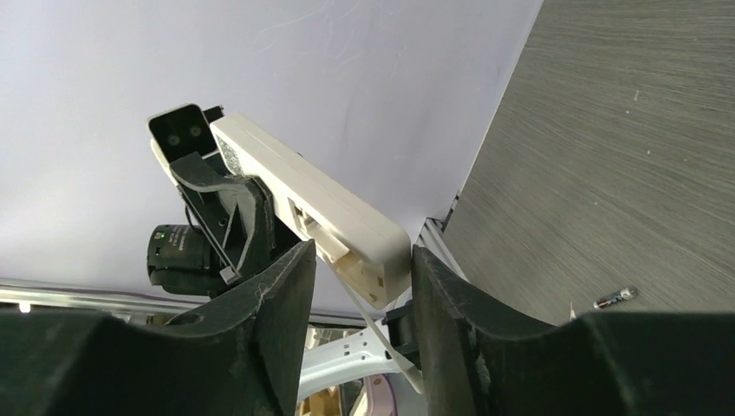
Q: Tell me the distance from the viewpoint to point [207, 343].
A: roughly 4.9 centimeters
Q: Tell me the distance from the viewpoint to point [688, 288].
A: roughly 31.4 centimeters
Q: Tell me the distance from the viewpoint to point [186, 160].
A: roughly 26.4 centimeters
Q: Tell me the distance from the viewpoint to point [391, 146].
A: roughly 71.7 centimeters
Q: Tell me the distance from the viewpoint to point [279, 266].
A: roughly 11.4 centimeters
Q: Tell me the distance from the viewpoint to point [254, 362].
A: roughly 6.7 centimeters
